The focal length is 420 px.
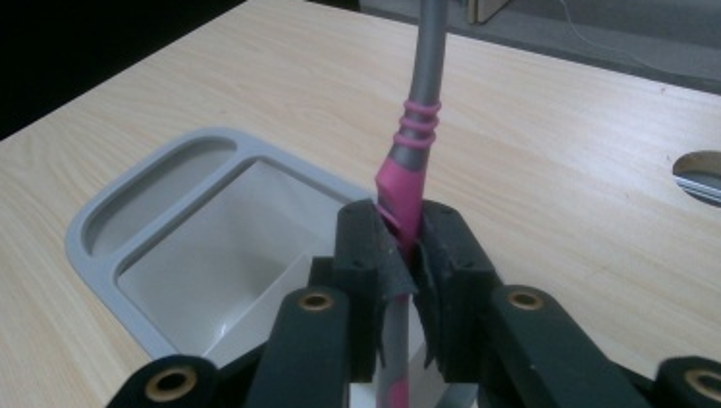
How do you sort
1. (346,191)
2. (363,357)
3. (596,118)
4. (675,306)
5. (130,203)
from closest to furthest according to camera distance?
(363,357)
(346,191)
(130,203)
(675,306)
(596,118)

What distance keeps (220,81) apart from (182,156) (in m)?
0.277

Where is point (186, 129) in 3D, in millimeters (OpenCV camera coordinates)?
(-158, -67, 378)

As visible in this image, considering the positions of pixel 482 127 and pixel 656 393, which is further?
pixel 482 127

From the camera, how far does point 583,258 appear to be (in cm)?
23.8

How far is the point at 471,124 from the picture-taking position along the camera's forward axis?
325mm

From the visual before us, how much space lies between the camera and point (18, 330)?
263 mm

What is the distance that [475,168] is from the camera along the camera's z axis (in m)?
0.295

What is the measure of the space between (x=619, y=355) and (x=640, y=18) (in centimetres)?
173.0

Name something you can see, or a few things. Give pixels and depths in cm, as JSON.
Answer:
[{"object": "toothbrush", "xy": [409, 168], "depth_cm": 9.3}]

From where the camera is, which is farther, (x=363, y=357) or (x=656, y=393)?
(x=363, y=357)

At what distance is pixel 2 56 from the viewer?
21.62 inches

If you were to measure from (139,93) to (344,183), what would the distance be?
0.384 m

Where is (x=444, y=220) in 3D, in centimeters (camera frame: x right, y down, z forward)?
(1.9, 0.4, 9.4)

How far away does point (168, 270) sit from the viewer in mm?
151

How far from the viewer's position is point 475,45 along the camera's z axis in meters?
0.398

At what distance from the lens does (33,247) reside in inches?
12.20

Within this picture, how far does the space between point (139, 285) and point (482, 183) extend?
21.7cm
